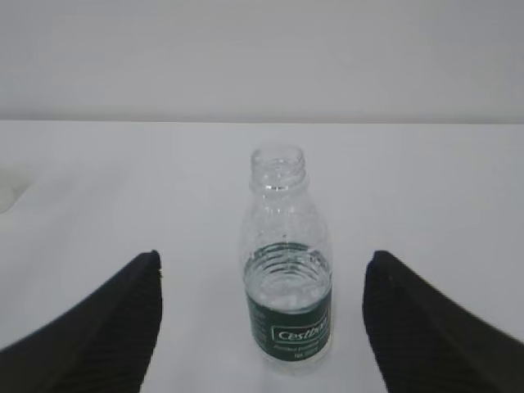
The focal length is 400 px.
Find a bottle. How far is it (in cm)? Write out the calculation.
Location: (284, 241)
Opposite edges: (240, 259), (330, 259)
Apparent size = 330 - 240 = 90 px
Physical size ≈ 5.6 cm
Distance from the camera = focal length × physical size / apparent size = 400 × 5.6 / 90 = 24.9 cm
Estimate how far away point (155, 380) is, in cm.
29.9
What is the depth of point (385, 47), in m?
0.525
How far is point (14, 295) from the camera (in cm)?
37.9
